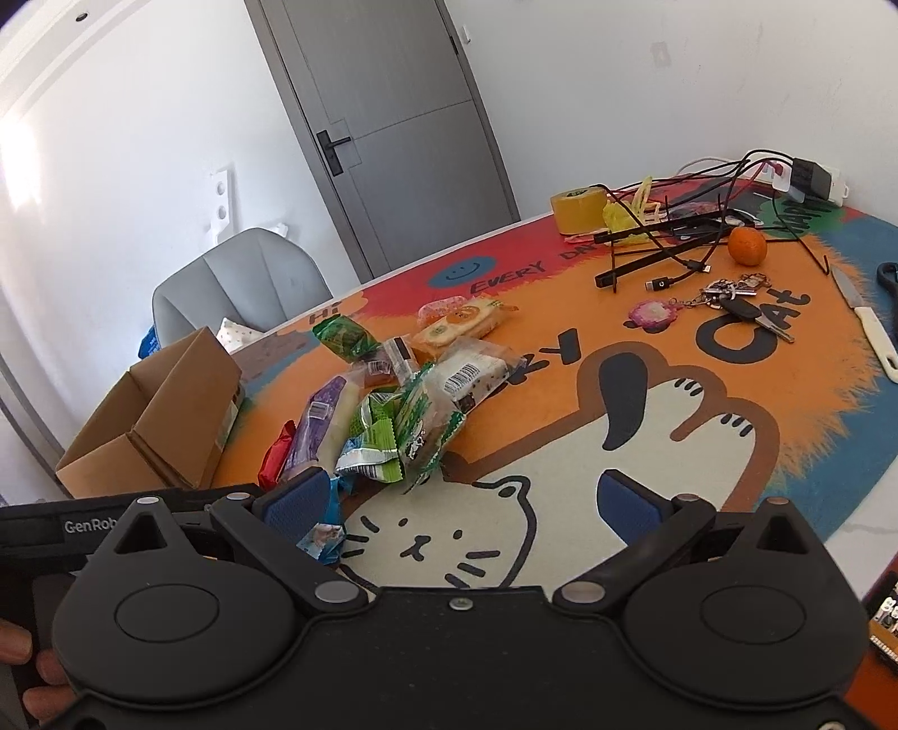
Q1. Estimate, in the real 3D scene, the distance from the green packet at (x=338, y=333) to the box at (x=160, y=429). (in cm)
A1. 18.1

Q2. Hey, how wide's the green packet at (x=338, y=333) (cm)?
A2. 3.3

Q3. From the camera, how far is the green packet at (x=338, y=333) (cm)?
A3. 35.8

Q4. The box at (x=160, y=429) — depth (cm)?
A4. 28.1

